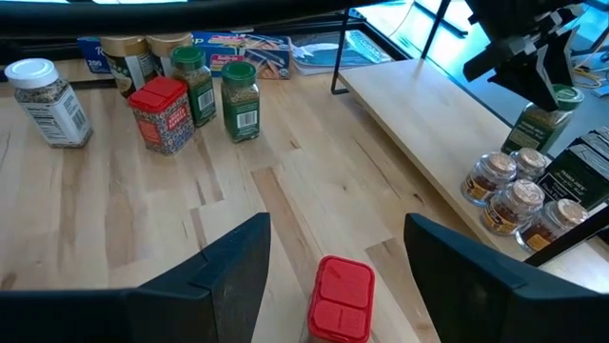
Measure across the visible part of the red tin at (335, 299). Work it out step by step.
Actual span ≈ 5.1 cm
Opposite edges: (310, 297), (373, 303)
Span in pixels = √((373 − 310)² + (303 − 297)²) = 63 px
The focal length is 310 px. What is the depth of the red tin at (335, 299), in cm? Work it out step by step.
Depth = focal length × actual span / span in pixels = 310 × 5.1 / 63 = 25.1 cm
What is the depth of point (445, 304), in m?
0.079
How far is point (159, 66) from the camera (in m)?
0.447
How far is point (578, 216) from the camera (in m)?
0.295
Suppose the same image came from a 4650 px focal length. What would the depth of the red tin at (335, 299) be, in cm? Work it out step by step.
Depth = focal length × actual span / span in pixels = 4650 × 5.1 / 63 = 376.4 cm
